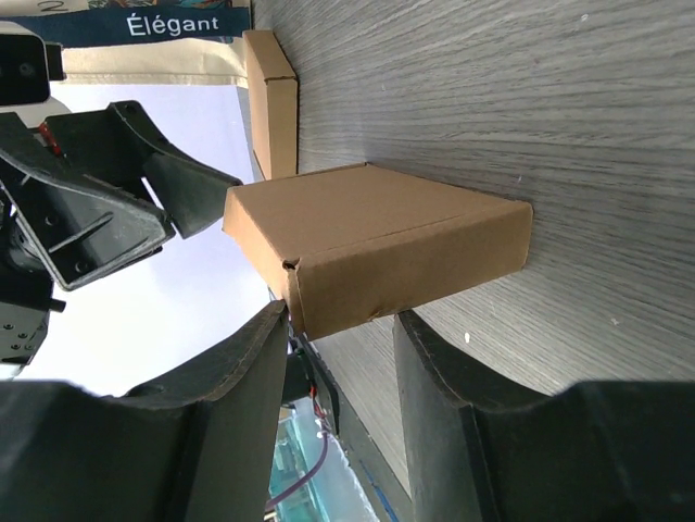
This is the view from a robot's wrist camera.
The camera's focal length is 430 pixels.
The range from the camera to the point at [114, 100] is 26 in.
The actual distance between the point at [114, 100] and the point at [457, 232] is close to 27 in.
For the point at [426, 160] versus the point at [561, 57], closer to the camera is the point at [561, 57].
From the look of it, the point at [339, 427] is 20 in from the camera.
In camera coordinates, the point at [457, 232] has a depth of 5 in.
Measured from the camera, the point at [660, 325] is 4 in away.
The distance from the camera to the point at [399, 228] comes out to 5 in.
